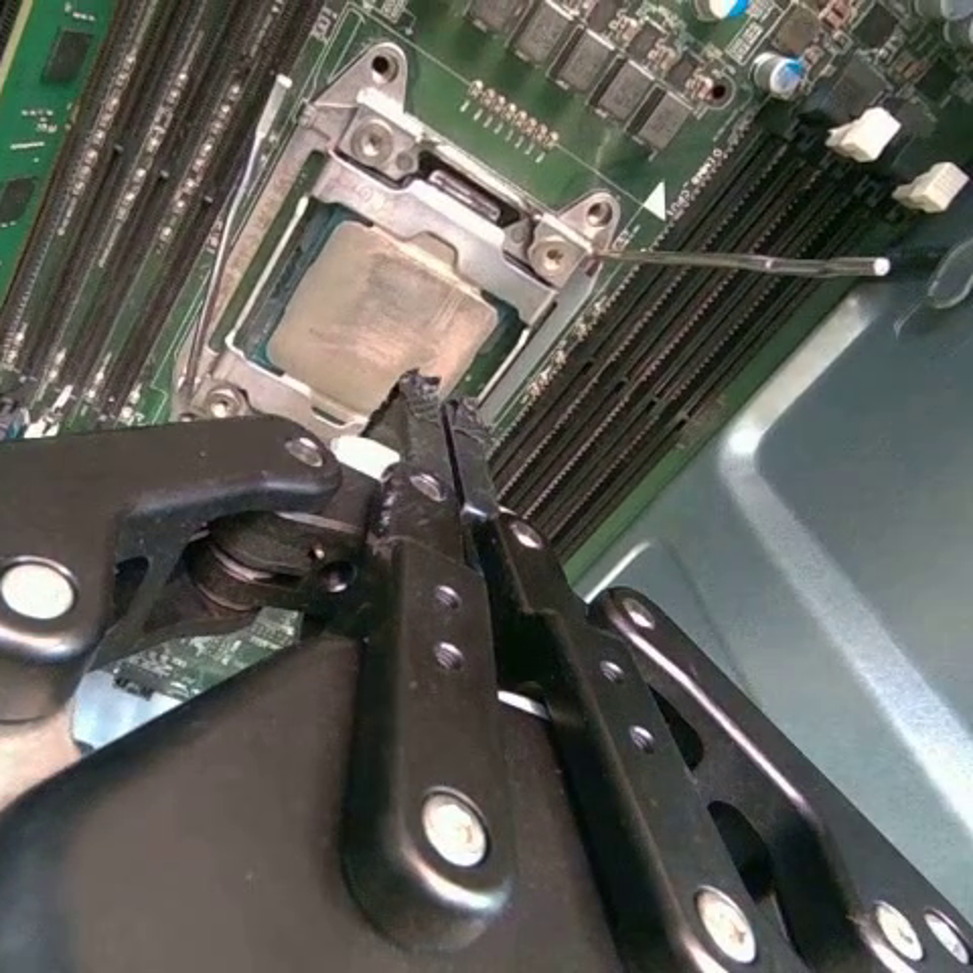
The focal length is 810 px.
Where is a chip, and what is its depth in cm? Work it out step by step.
Position in the image: (15, 193)
Opposite edges: (4, 224), (21, 177)
Size in the image = √((21 − 4)² + (224 − 177)²) = 50 px
Physical size ≈ 1.0 cm
Distance from the camera = focal length × physical size ÷ size in the image = 810 × 1.0 ÷ 50 = 16.2 cm
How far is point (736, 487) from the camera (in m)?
0.197
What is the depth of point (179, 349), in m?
0.192
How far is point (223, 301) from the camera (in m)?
0.185
